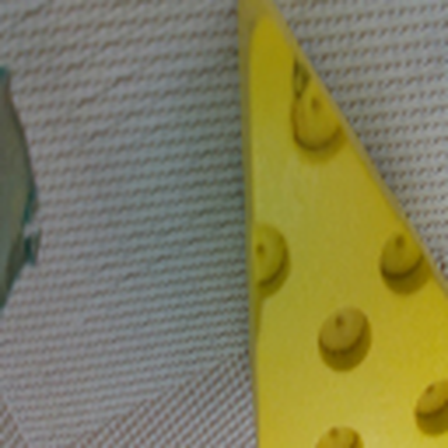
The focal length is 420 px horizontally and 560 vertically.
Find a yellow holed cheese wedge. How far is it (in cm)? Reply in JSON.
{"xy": [334, 264], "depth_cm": 7.3}
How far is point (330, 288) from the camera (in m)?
0.074
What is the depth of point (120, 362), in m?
0.102
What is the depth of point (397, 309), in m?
0.077
